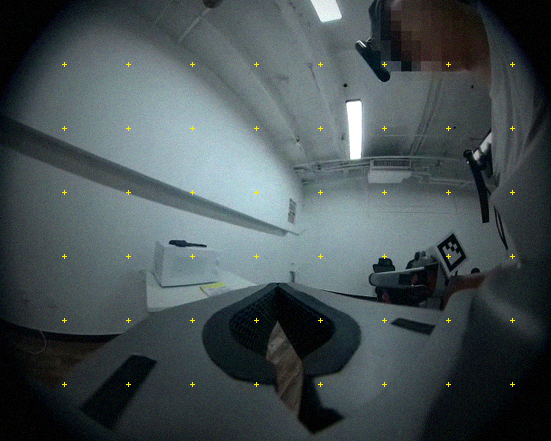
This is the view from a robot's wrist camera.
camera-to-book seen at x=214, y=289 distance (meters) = 0.75
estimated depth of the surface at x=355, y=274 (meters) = 2.73
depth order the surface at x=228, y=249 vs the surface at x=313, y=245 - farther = surface at x=313, y=245
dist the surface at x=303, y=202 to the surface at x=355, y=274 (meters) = 2.39
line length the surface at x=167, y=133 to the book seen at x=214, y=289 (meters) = 1.34
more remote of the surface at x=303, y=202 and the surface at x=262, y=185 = surface at x=303, y=202
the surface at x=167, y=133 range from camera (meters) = 0.81
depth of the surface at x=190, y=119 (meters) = 0.97
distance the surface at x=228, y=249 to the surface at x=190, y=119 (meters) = 1.58
